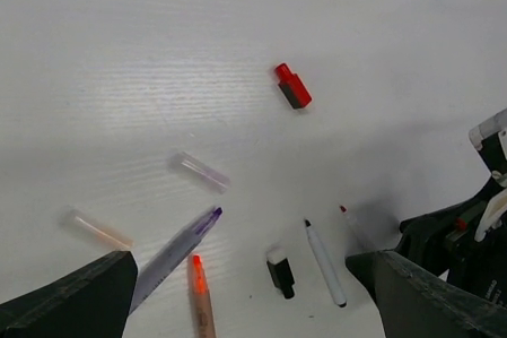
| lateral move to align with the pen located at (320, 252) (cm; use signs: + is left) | -4.7 |
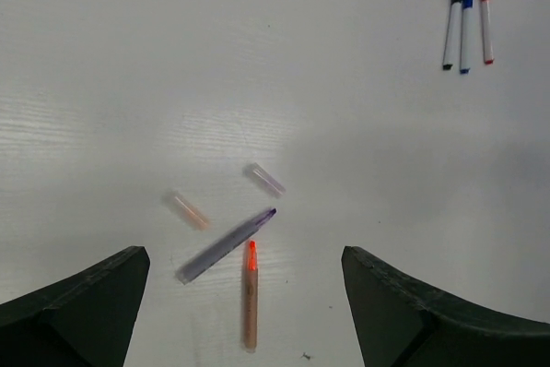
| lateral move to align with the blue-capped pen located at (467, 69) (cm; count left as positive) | -25.5 |
